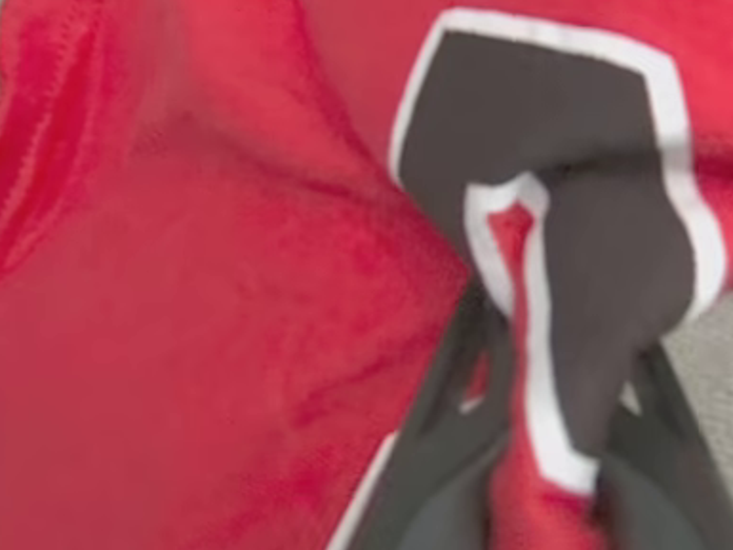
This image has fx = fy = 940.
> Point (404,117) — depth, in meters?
0.099
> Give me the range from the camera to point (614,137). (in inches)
3.1
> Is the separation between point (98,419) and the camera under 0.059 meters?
No
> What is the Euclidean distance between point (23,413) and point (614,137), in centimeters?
10.9
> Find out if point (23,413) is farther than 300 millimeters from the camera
No
